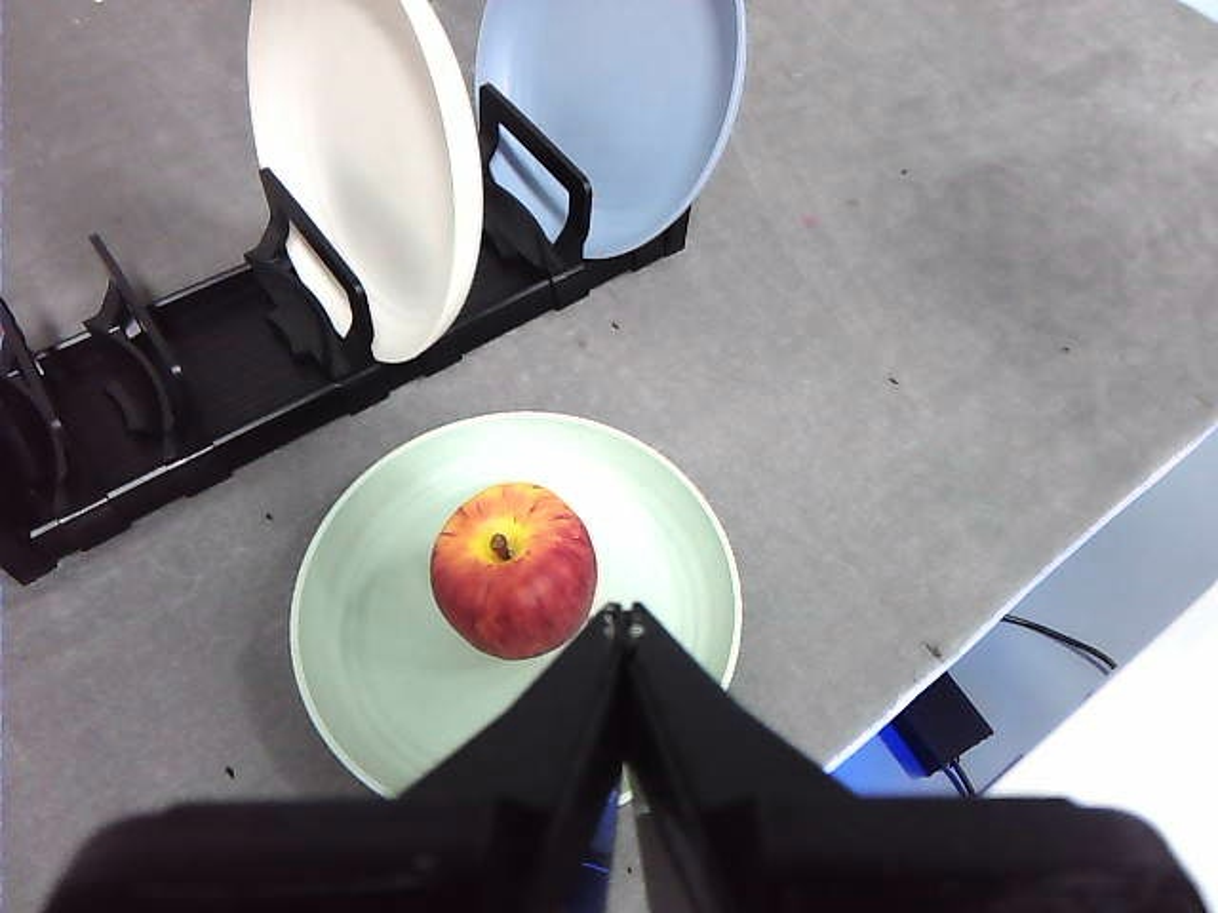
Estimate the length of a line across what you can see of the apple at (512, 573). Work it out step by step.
Real size ≈ 6.8 cm
Opposite edges: (452, 622), (579, 520)
Apparent size = sqrt((579 - 452)^2 + (622 - 520)^2) = 163 px
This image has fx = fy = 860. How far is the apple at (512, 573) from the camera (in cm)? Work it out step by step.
Depth = focal length * real size / apparent size = 860 * 6.8 / 163 = 35.9 cm
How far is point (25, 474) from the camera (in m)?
0.413
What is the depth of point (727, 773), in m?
0.082
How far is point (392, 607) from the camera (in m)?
0.406
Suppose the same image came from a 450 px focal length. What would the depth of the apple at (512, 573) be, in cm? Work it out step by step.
Depth = focal length * real size / apparent size = 450 * 6.8 / 163 = 18.8 cm
